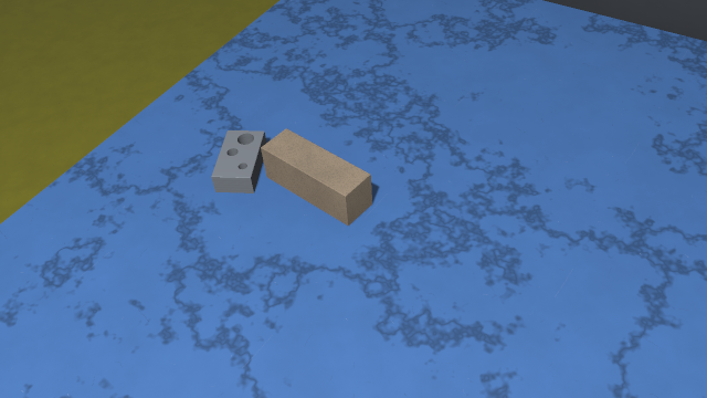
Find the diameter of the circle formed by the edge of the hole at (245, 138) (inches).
about 0.8 inches
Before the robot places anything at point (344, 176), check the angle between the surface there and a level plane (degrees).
about 0 deg
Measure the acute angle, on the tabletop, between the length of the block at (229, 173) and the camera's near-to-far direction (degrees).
about 10 deg
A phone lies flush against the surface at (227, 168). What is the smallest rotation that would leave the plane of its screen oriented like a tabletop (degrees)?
about 0 deg
